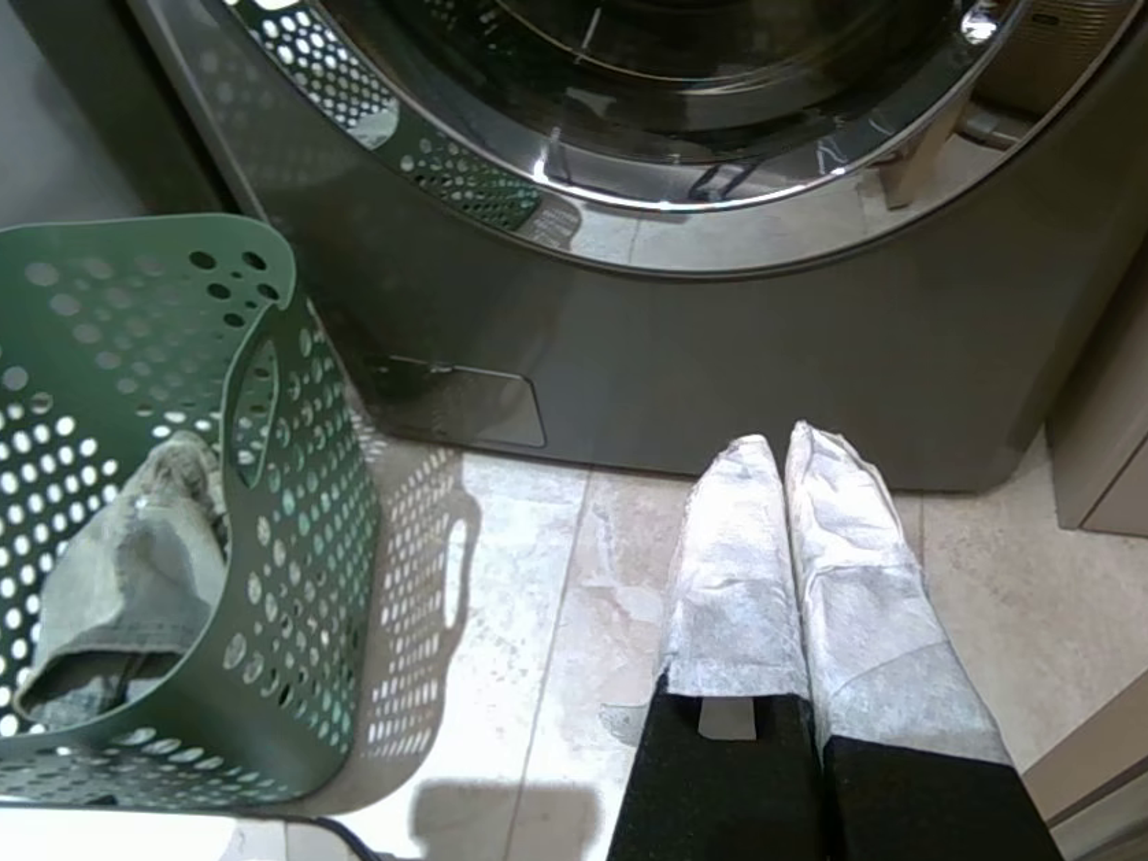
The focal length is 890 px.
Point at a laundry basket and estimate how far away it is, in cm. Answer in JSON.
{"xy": [85, 337], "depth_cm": 71.7}
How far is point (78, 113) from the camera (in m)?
0.630
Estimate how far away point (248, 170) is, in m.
0.640
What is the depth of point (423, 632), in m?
0.809
